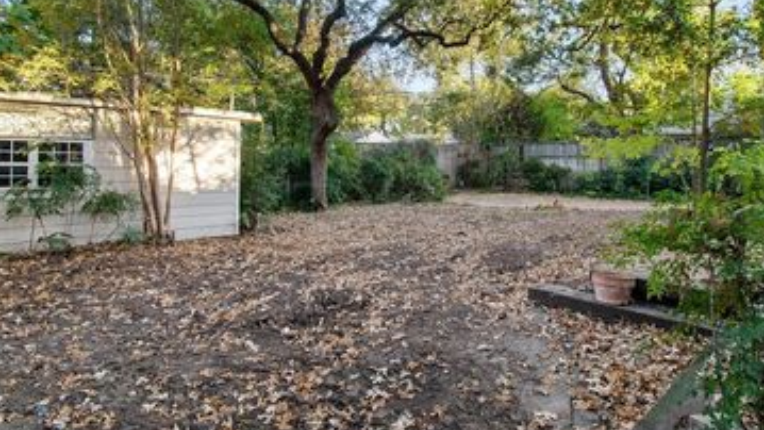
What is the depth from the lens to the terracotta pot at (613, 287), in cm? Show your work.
Edge pixels: (591, 283), (635, 283)
Real size across the line of sight ≈ 33.5 cm
Size in the image = 635 - 591 = 44 px
Focal length ≈ 520 px
Depth = focal length * real size / size in the image = 520 * 33.5 / 44 = 395.9 cm
